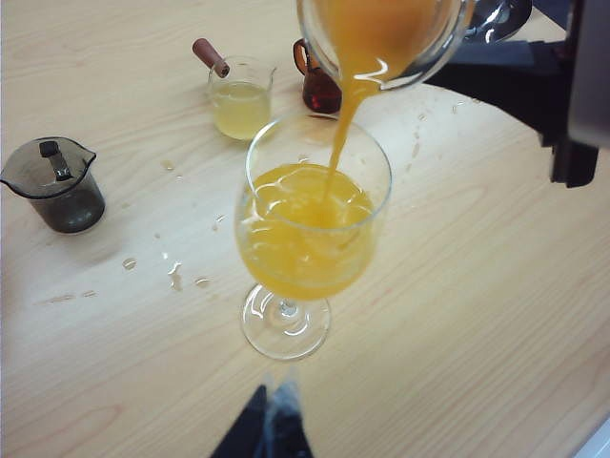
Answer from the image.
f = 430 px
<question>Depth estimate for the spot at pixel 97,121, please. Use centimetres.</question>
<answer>43.3 centimetres</answer>
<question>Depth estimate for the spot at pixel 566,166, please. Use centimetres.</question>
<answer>18.6 centimetres</answer>
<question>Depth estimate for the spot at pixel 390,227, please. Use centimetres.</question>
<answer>41.6 centimetres</answer>
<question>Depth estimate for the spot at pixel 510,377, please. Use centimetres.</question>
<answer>35.8 centimetres</answer>
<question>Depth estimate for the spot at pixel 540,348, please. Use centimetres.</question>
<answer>37.4 centimetres</answer>
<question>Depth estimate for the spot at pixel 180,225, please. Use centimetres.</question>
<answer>38.8 centimetres</answer>
